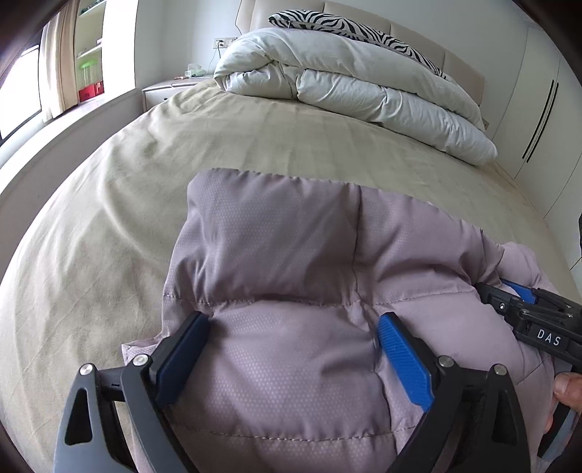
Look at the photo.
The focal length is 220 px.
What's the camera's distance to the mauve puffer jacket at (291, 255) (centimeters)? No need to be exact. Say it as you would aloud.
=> Eleven centimetres.
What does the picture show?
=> Black grippers hold a puffy mauve item on a bed with a beige sheet, with a folded white duvet and a zebra-print item at the far end.
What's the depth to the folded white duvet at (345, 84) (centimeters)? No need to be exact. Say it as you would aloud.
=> Forty-six centimetres.
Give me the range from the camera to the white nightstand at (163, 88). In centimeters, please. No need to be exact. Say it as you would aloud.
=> Ninety-one centimetres.
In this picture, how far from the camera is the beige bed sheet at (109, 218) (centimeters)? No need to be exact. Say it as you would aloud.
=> Sixteen centimetres.
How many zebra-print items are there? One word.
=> One
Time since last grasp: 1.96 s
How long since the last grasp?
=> It has been 1.96 s since the last grasp.
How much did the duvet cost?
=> I can't tell the duvet's price from a photo.
